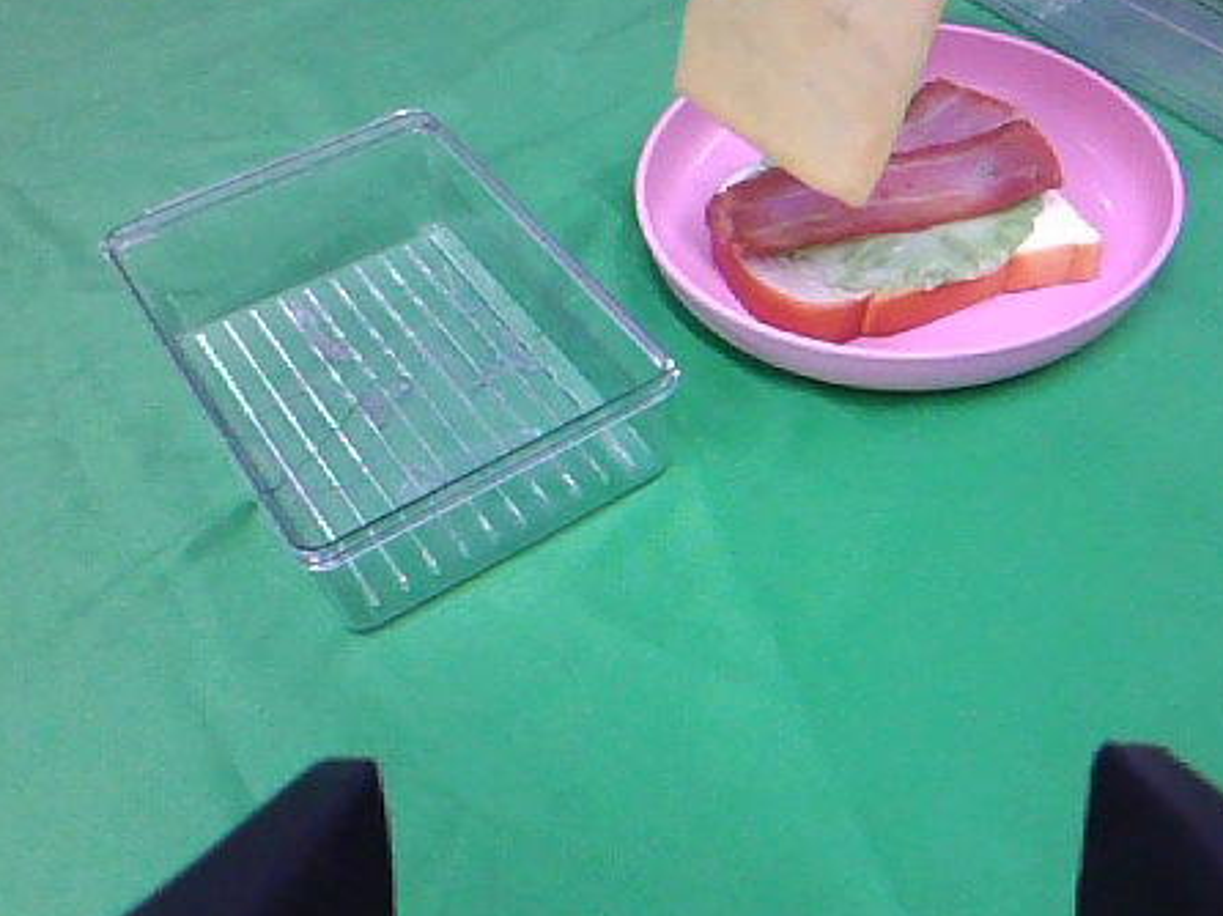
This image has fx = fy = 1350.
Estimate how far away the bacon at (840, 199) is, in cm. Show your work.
True size ~ 13.6 cm
Edge pixels: (711, 226), (1055, 156)
Size in the image = sqrt((1055 - 711)**2 + (226 - 156)**2) = 351 px
Distance from the camera = focal length * true size / size in the image = 1350 * 13.6 / 351 = 52.3 cm
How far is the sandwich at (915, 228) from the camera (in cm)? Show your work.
True size ~ 13.4 cm
Edge pixels: (751, 314), (1053, 157)
Size in the image = sqrt((1053 - 751)**2 + (314 - 157)**2) = 340 px
Distance from the camera = focal length * true size / size in the image = 1350 * 13.4 / 340 = 53.2 cm
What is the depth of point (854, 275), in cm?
50.0
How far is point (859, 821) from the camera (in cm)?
38.6
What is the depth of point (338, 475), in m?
0.48
